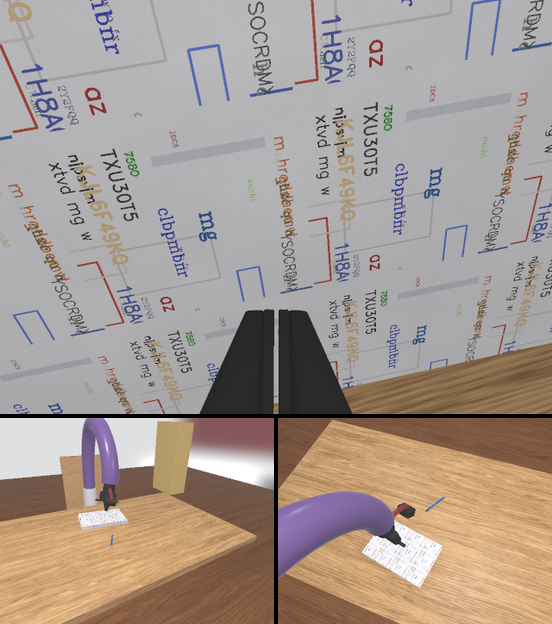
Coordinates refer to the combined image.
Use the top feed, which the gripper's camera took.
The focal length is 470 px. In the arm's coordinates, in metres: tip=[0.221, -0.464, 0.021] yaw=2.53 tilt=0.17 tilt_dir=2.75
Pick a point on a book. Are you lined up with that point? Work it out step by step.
Book: at (266, 190)
Going straight down, the gripper lands at: (258, 237)
Gap right in the picture ≈ 0.001 m
Gap up in the picture ≈ 0.014 m
Picture right, in the arm's axes = (cos(yaw), sin(yaw)) = (cos(2.53), sin(2.53)) = (-0.819, 0.574)
Picture up, in the arm's axes = (-sin(yaw), cos(yaw)) = (-0.574, -0.819)
Move = gap right × picture right + gap up × picture up = 0.001 × (-0.819, 0.574) + 0.014 × (-0.574, -0.819) = (-0.009, -0.011) m
Target = tip + move = (0.221, -0.464) + (-0.009, -0.011) = (0.212, -0.475) m
Distance to move = √((-0.009)² + (-0.011)²) = 0.014 m
Lined up (within 0.02 m)? 0.014 < 0.02, so yes
